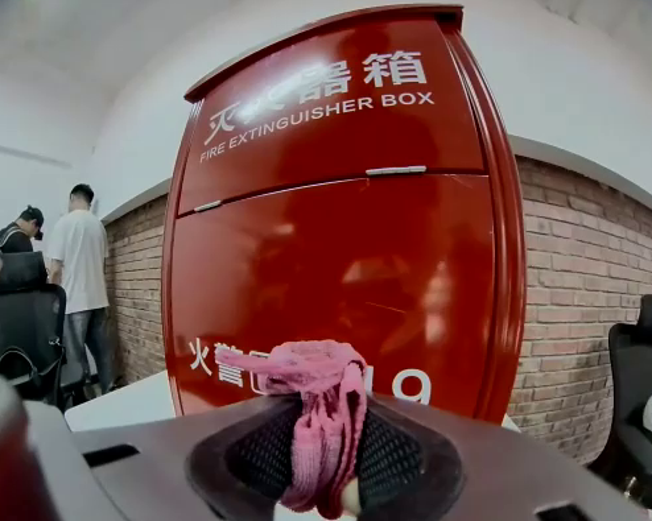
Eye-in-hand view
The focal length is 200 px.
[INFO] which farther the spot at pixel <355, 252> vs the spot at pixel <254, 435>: the spot at pixel <355, 252>
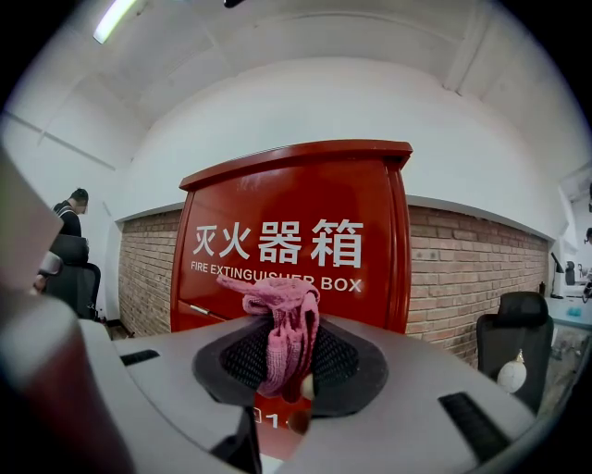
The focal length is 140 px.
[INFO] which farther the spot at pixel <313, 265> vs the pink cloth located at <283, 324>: the spot at pixel <313, 265>
